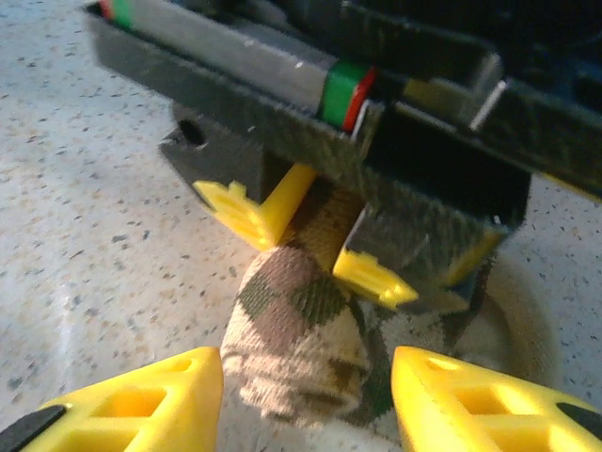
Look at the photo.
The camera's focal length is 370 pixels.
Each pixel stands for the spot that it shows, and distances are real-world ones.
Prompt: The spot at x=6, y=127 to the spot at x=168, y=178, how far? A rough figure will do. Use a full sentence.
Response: The distance from the spot at x=6, y=127 to the spot at x=168, y=178 is 8 centimetres.

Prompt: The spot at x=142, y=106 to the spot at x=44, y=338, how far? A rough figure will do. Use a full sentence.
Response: The distance from the spot at x=142, y=106 to the spot at x=44, y=338 is 11 centimetres.

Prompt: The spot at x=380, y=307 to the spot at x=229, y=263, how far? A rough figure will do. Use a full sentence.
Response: The distance from the spot at x=380, y=307 to the spot at x=229, y=263 is 6 centimetres.

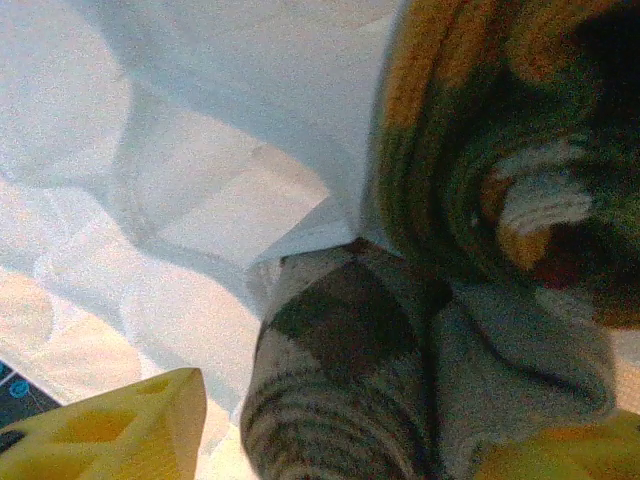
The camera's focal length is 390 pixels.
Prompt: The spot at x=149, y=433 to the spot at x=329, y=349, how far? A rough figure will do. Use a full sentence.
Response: The distance from the spot at x=149, y=433 to the spot at x=329, y=349 is 3 centimetres.

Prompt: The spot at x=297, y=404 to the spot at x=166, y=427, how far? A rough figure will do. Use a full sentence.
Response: The distance from the spot at x=297, y=404 to the spot at x=166, y=427 is 3 centimetres.

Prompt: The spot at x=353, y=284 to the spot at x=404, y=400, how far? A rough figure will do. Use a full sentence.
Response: The distance from the spot at x=353, y=284 to the spot at x=404, y=400 is 2 centimetres.

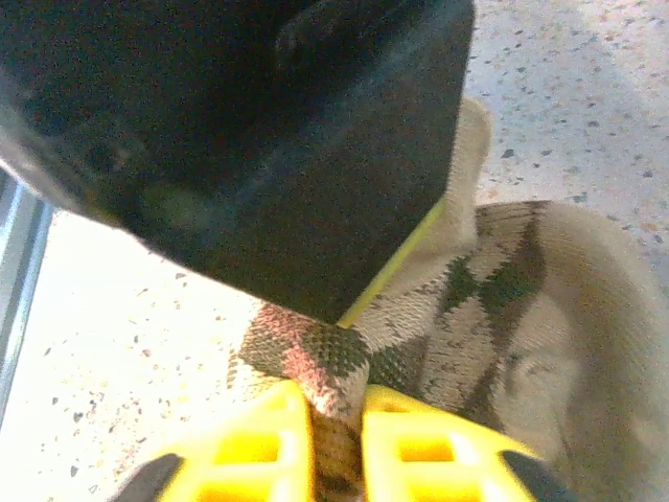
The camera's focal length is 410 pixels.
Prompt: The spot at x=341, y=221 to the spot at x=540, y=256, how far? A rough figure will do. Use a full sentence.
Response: The distance from the spot at x=341, y=221 to the spot at x=540, y=256 is 7 centimetres.

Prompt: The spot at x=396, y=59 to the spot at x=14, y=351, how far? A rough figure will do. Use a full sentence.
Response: The distance from the spot at x=396, y=59 to the spot at x=14, y=351 is 18 centimetres.

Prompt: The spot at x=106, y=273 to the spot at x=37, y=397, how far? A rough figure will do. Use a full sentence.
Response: The distance from the spot at x=106, y=273 to the spot at x=37, y=397 is 5 centimetres.

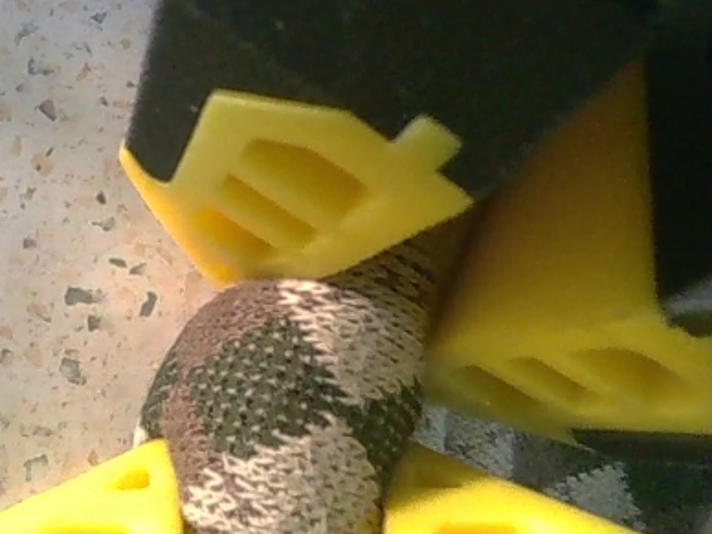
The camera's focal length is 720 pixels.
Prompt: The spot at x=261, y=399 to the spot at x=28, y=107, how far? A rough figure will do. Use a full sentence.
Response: The distance from the spot at x=261, y=399 to the spot at x=28, y=107 is 7 centimetres.

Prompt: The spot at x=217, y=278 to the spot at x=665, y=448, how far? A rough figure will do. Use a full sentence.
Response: The distance from the spot at x=217, y=278 to the spot at x=665, y=448 is 5 centimetres.

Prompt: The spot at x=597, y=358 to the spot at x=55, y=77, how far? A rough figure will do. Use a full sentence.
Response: The distance from the spot at x=597, y=358 to the spot at x=55, y=77 is 9 centimetres.

